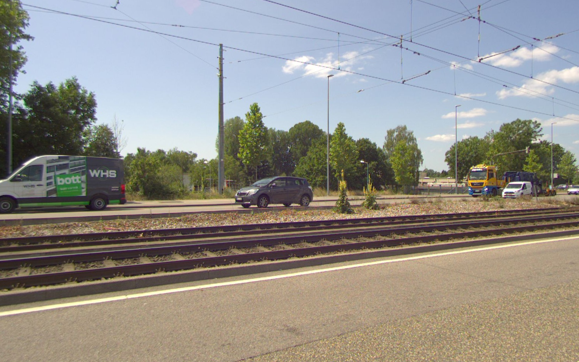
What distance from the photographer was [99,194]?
17637 mm

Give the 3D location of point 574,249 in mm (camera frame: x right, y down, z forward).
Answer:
(5958, 1372, 8034)

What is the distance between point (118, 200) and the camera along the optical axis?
18130 millimetres

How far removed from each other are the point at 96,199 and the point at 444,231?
50.1 feet

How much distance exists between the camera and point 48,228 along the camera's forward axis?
33.5 feet

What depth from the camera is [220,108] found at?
3067 cm

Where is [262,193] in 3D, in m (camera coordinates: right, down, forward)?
(-1.39, 0.63, 18.80)

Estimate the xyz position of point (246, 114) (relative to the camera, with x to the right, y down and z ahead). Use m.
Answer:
(-4.00, -5.85, 33.91)

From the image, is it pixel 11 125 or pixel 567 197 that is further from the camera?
pixel 567 197

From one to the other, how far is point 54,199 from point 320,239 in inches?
521

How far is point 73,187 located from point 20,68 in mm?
14930

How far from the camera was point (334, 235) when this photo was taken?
34.0 feet

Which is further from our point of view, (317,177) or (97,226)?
(317,177)

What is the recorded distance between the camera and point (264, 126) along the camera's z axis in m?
33.5

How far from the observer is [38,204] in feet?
53.0

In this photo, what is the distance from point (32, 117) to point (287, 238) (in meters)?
20.7

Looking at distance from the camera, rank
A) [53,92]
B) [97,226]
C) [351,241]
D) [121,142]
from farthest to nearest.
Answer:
1. [121,142]
2. [53,92]
3. [97,226]
4. [351,241]

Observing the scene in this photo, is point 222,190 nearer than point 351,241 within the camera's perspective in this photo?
No

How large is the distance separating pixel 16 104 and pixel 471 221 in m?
24.9

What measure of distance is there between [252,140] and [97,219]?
23.5m

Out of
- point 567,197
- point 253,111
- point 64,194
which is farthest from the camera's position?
point 253,111

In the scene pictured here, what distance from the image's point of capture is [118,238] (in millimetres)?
8800

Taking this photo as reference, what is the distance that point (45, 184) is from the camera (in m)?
16.3
